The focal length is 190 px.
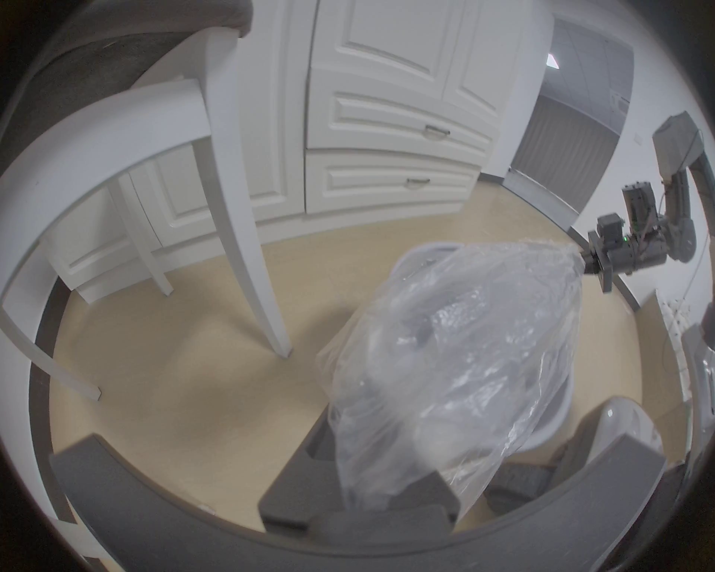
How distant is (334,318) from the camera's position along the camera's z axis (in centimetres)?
40.9

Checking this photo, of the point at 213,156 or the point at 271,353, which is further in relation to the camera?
the point at 271,353

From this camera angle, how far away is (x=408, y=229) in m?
0.697

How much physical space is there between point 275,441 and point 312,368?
0.465ft

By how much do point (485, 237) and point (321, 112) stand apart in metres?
0.820

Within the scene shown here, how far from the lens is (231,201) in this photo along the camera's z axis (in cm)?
11.8

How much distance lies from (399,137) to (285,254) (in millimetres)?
459

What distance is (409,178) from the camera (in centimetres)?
58.9

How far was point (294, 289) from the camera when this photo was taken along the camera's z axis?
0.445 meters

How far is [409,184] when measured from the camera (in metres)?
0.610

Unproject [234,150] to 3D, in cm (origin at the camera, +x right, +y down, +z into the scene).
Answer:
(-8.3, -9.2, 10.0)

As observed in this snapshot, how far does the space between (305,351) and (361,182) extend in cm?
47.9

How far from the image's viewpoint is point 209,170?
96mm

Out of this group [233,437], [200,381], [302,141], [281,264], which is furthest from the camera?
[281,264]

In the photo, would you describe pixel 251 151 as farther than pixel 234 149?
Yes

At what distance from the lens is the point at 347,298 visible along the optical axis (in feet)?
1.477

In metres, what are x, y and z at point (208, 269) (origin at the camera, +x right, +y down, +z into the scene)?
(-0.407, -0.048, 0.447)

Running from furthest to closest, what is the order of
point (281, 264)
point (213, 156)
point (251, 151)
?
1. point (281, 264)
2. point (251, 151)
3. point (213, 156)

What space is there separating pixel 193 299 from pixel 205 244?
0.156m

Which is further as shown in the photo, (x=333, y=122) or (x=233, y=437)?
(x=333, y=122)

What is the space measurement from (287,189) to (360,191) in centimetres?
22.1

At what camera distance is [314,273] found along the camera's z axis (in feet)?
1.601

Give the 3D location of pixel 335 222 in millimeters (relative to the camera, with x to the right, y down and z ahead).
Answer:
(-70, -209, 606)
